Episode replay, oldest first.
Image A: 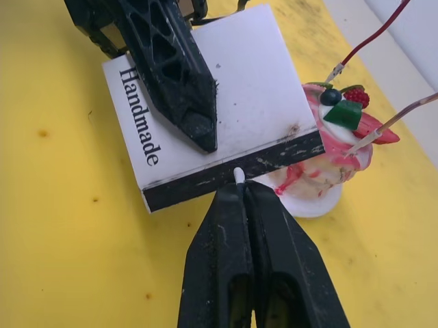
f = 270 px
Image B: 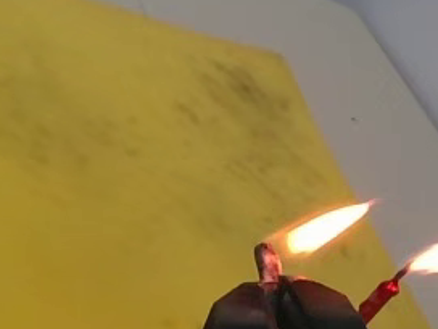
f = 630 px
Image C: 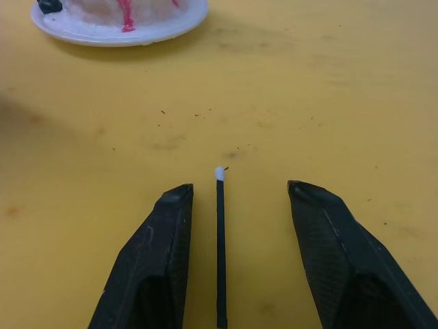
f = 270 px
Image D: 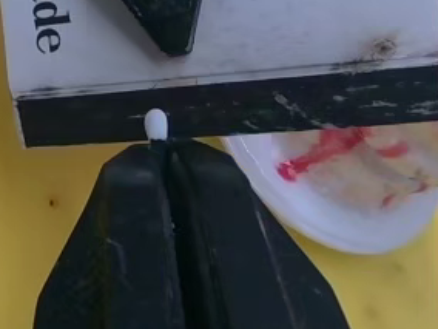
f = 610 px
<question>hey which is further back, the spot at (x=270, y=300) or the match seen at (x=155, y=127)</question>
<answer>The match seen at (x=155, y=127).</answer>
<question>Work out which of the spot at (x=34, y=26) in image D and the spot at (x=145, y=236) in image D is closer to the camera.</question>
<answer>The spot at (x=145, y=236) in image D.</answer>
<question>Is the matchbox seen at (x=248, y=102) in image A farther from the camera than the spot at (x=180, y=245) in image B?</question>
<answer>No.</answer>
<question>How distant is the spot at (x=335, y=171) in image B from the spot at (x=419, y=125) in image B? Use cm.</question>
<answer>27.0 centimetres.</answer>
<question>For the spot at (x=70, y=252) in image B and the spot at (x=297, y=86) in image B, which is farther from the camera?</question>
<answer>The spot at (x=297, y=86) in image B.</answer>
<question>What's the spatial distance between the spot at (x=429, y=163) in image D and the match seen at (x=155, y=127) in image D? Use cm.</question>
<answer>10.4 centimetres.</answer>
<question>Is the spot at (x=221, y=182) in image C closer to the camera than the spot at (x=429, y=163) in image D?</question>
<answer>Yes.</answer>
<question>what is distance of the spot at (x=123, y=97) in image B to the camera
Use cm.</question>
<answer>39.1 centimetres.</answer>
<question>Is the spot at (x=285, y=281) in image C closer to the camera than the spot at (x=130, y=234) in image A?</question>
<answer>Yes.</answer>
